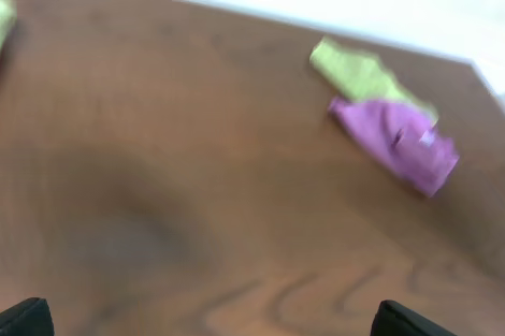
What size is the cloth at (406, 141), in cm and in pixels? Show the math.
Real size: about 20.0 cm
Edge pixels: (358, 103), (449, 175)
Size in pixels = sqrt((449 - 358)^2 + (175 - 103)^2) = 116 px
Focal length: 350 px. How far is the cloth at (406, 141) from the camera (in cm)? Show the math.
Distance = focal length * real size / size in pixels = 350 * 20.0 / 116 = 60.3 cm
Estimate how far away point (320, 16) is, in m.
0.756
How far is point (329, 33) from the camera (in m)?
0.757
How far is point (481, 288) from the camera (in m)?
0.538
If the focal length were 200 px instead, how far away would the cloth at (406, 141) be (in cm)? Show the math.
Distance = focal length * real size / size in pixels = 200 * 20.0 / 116 = 34.5 cm
